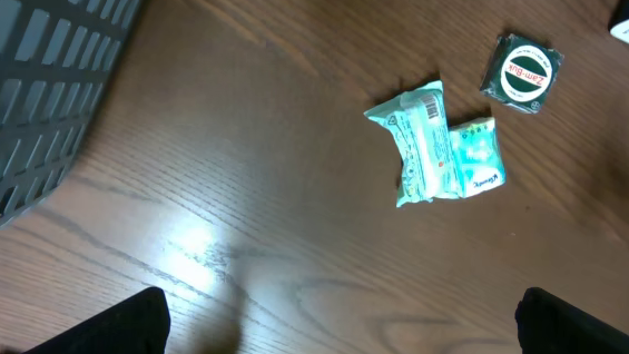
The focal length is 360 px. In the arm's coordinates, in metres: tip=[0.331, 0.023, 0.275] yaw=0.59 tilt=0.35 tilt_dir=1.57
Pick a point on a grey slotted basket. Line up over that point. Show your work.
Grey slotted basket: pixel (56, 23)
Spot straight below the gripper: (284, 169)
Gap right in the picture ≈ -0.131 m
Gap up in the picture ≈ 0.101 m
Picture right, in the arm's axes = (cos(yaw), sin(yaw)) = (cos(0.59), sin(0.59)) = (0.831, 0.556)
Picture up, in the arm's axes = (-sin(yaw), cos(yaw)) = (-0.556, 0.831)
Move = gap right × picture right + gap up × picture up = -0.131 × (0.831, 0.556) + 0.101 × (-0.556, 0.831) = (-0.165, 0.011) m
Goal = tip + move = (0.331, 0.023) + (-0.165, 0.011) = (0.166, 0.034) m
Length of the move = √((-0.165)² + 0.011²) = 0.165 m
Lined up to begin with (within 0.02 m)? 0.165 ≥ 0.02, so no
